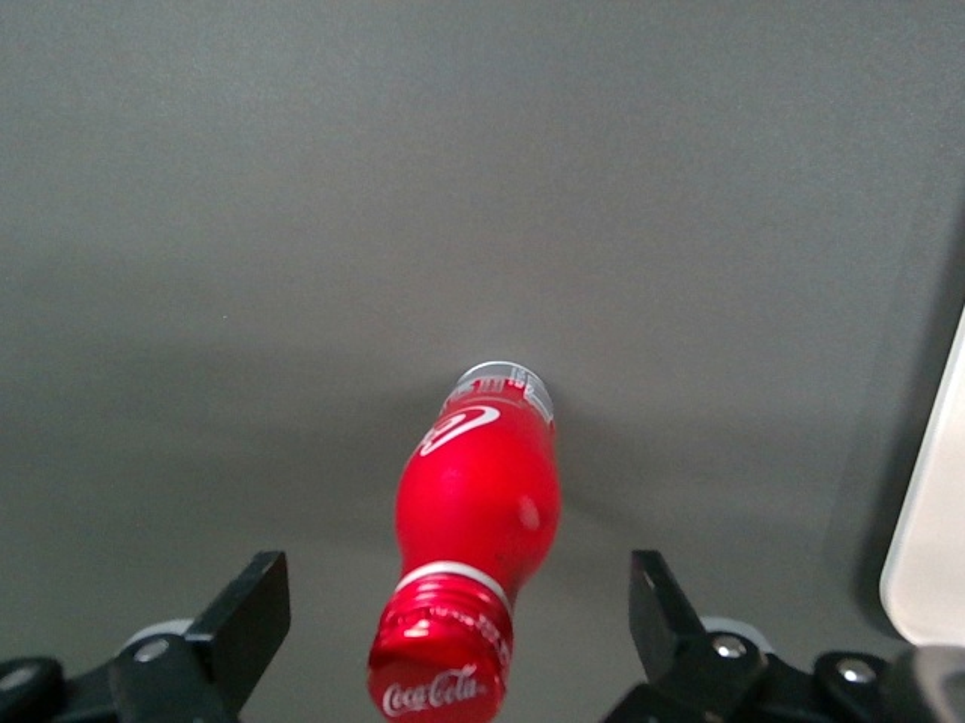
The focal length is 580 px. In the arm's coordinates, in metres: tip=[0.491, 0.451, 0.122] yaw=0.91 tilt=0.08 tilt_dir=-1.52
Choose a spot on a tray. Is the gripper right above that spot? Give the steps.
Tray: pixel (931, 512)
Spot straight below the gripper: (453, 561)
Offset right in the image ≈ 0.218 m
Offset up in the image ≈ -0.049 m, after correcting for the viewing angle (in raw pixels, the point is above the landing spot)
Image right, in the arm's axes = (cos(yaw), sin(yaw)) = (cos(0.91), sin(0.91)) = (0.614, 0.790)
Image up, in the arm's axes = (-sin(yaw), cos(yaw)) = (-0.790, 0.614)
Move = offset right × image right + offset up × image up = 0.218 × (0.614, 0.790) + (-0.049) × (-0.790, 0.614) = (0.173, 0.142) m
Goal = tip + move = (0.491, 0.451) + (0.173, 0.142) = (0.664, 0.593) m
Length of the move = √(0.173² + 0.142²) = 0.224 m
Lined up (within 0.02 m)? 0.224 ≥ 0.02, so no
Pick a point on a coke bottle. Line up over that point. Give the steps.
Coke bottle: pixel (471, 570)
Spot straight below the gripper: (453, 561)
Offset right in the image ≈ 0.007 m
Offset up in the image ≈ 0.009 m
Image right, in the arm's axes = (cos(yaw), sin(yaw)) = (cos(0.91), sin(0.91)) = (0.614, 0.790)
Image up, in the arm's axes = (-sin(yaw), cos(yaw)) = (-0.790, 0.614)
Move = offset right × image right + offset up × image up = 0.007 × (0.614, 0.790) + 0.009 × (-0.790, 0.614) = (-0.003, 0.011) m
Goal = tip + move = (0.491, 0.451) + (-0.003, 0.011) = (0.488, 0.462) m
Length of the move = √((-0.003)² + 0.011²) = 0.011 m
Lined up to begin with (within 0.02 m)? 0.011 < 0.02, so yes
